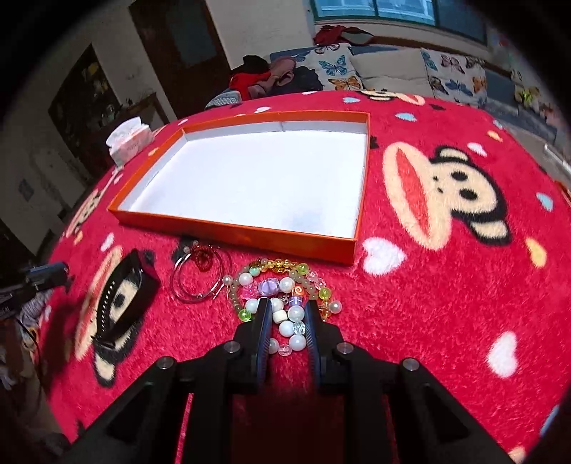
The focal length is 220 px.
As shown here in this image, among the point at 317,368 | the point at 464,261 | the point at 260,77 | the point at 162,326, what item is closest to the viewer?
the point at 317,368

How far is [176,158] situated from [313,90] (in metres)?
1.19

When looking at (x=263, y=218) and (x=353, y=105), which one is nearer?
(x=263, y=218)

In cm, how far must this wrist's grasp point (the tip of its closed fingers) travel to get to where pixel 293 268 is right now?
3.0

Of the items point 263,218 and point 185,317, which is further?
point 263,218

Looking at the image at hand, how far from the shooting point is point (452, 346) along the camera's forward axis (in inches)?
3.59

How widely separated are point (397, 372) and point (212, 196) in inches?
8.45

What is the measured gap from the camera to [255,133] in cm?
27.9

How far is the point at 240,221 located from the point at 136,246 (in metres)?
0.13

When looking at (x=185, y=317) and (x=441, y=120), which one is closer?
(x=185, y=317)

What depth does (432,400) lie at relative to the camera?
46 millimetres

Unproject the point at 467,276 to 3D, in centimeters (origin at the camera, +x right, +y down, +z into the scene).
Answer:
(12.6, 2.0, 11.2)

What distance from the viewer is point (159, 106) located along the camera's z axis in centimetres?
184.3

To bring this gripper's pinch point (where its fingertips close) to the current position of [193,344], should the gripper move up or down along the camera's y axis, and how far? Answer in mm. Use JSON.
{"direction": "down", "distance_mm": 29}

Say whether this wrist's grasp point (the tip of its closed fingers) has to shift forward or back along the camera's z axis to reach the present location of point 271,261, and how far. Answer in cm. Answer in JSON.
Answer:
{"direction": "forward", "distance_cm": 2.5}

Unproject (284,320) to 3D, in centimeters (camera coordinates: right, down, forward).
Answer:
(-0.1, 4.4, 12.7)

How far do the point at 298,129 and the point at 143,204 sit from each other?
0.23 meters

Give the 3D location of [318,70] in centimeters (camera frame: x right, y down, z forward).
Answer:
(23.4, -125.9, 118.3)

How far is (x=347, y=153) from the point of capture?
0.21 m

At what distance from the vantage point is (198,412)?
46mm

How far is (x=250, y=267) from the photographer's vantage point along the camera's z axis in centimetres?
15.5

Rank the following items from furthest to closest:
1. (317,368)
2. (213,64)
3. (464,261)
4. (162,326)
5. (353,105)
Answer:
1. (213,64)
2. (353,105)
3. (162,326)
4. (464,261)
5. (317,368)

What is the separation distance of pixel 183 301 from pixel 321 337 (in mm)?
113

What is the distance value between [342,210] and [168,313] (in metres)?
0.16

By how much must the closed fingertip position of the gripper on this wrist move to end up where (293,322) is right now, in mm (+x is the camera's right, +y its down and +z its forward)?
(3, 9, -3)

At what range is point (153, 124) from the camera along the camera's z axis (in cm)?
204.7

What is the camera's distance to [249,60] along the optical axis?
1110 mm
